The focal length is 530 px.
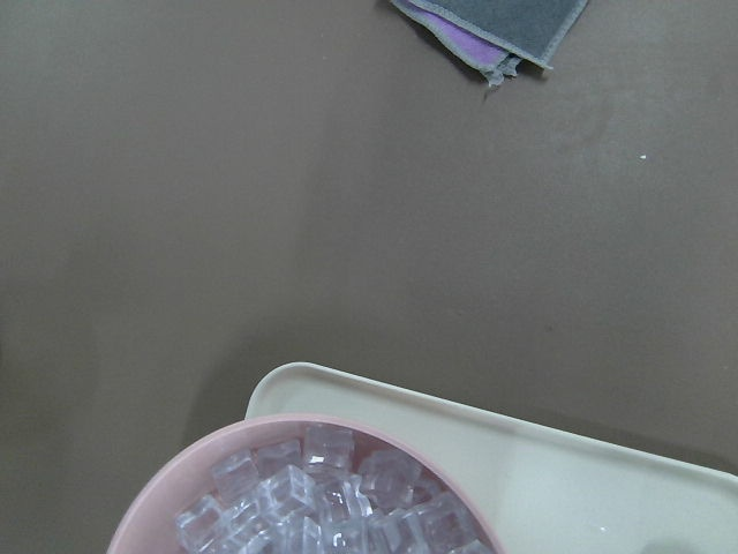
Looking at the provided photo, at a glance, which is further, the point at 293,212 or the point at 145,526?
the point at 293,212

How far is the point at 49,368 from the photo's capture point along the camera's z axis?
38.3 cm

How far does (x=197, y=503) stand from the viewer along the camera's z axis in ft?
0.952

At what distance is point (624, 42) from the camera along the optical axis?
1.151 ft

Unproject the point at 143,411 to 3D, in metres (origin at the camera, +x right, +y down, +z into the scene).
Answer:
(-0.156, 0.093, 0.366)

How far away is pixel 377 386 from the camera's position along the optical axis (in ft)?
1.096

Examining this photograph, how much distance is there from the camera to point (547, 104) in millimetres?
353

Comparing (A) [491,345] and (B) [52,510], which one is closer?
(A) [491,345]

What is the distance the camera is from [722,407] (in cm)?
30.7

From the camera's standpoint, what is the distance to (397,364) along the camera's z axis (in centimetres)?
34.3

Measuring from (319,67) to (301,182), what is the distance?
8.7 cm

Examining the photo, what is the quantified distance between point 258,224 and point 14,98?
0.237 metres

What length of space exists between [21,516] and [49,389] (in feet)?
0.289

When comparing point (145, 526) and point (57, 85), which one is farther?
point (57, 85)

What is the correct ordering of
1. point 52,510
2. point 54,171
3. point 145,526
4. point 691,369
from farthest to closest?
point 54,171 > point 52,510 > point 691,369 > point 145,526

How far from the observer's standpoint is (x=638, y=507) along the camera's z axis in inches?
11.93

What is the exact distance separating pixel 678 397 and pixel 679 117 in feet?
0.572

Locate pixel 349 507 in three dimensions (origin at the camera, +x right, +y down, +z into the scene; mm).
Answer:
(-10, 117, 269)

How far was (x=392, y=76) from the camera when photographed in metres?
0.375

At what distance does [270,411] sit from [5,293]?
0.229 metres

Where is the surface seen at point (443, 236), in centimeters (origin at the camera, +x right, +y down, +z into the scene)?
(4.8, -2.6, 35.1)

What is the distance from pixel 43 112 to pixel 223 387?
0.264 metres

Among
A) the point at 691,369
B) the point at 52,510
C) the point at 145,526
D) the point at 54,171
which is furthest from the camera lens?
the point at 54,171
